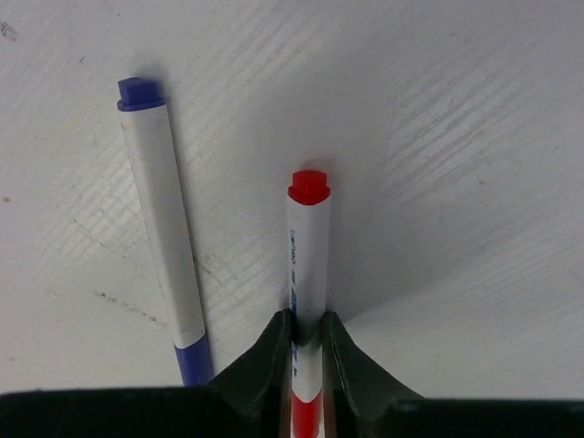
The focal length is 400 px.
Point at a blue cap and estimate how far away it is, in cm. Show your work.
Pixel: (138, 91)
Edges: (120, 94), (158, 94)
Size in pixels = 158 - 120 = 38 px
True size ≈ 1.0 cm
Depth = focal length · true size / size in pixels = 400 · 1.0 / 38 = 10.5 cm
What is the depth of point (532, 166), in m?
0.12
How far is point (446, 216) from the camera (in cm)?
12.8
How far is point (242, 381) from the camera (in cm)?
9.1
